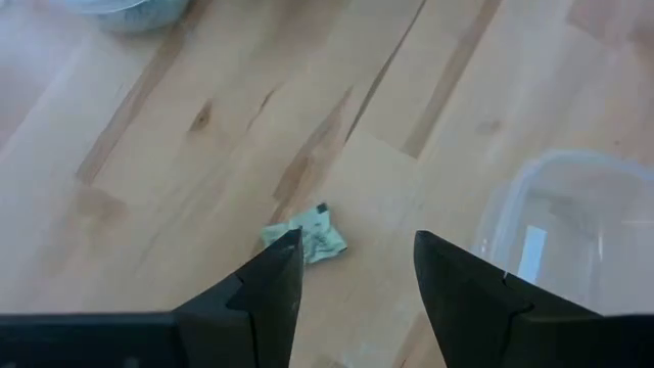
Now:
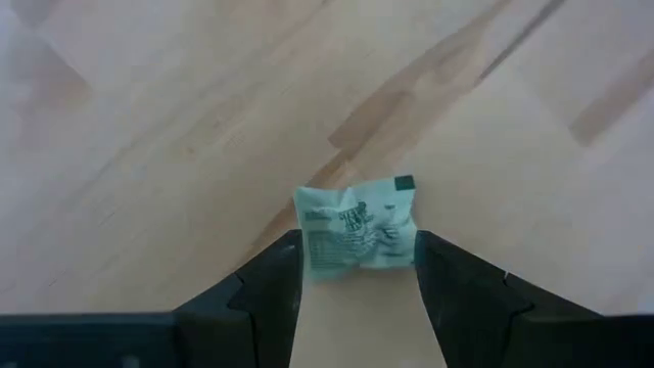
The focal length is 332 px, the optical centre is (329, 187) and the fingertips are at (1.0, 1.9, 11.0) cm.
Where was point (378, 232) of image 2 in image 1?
[314, 240]
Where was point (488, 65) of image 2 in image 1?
[349, 130]
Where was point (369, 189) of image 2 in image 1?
[303, 217]
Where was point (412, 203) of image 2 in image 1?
[329, 218]
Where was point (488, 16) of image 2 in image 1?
[341, 104]
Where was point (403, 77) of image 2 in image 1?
[304, 149]
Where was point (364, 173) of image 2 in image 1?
[297, 209]
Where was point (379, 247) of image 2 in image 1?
[316, 248]
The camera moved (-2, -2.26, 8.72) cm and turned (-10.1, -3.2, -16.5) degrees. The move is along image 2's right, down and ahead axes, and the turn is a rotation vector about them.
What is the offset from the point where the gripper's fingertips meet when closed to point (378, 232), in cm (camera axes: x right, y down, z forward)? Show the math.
Same point in image 1: (314, 240)
Lens distortion: small
With the camera's turn undone = (314, 240) rotated by (10.1, 3.2, 16.5) degrees = (326, 178)
Shift in y = 178 - 232 = -54 px
Pixels from centre = 178 - 187 = -9 px
Depth = (focal length * move down - pixels from centre * move ahead) / shift = (332 * (-2.26) - (-9) * 8.72) / (-54) = (-750.32 - (-78.48)) / (-54) = -671.84 / (-54) = 12.4 cm
Right of the camera = (x - centre x) * depth / focal length = (378 - 329) * 12.4 / 332 = 1.8 cm
Down from the camera = (y - centre y) * depth / focal length = (232 - 187) * 12.4 / 332 = 1.7 cm
From the fingertips = (right, down, depth) - fingertips = (1.8, 1.7, 12.4) - (1.0, 1.9, 11.0) = (0.8, -0.2, 1.4) cm
Between the fingers? maybe
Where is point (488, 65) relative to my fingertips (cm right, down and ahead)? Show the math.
Same point in image 1: (349, 130)
Lens distortion: small
With the camera's turn undone = (349, 130) rotated by (10.1, 3.2, 16.5) degrees = (394, 79)
Shift in x = 394 - 488 = -94 px
Pixels from centre = 394 - 329 = 65 px
Depth = (focal length * move right - pixels from centre * move ahead) / shift = (332 * (-2) - 65 * 8.72) / (-94) = (-664 - 566.8) / (-94) = -1230.8 / (-94) = 13.1 cm
Right of the camera = (x - centre x) * depth / focal length = (488 - 329) * 13.1 / 332 = 6.3 cm
Down from the camera = (y - centre y) * depth / focal length = (65 - 187) * 13.1 / 332 = -4.8 cm
From the fingertips = (right, down, depth) - fingertips = (6.3, -4.8, 13.1) - (1.0, 1.9, 11.0) = (5.3, -6.7, 2.1) cm
Between the fingers? no
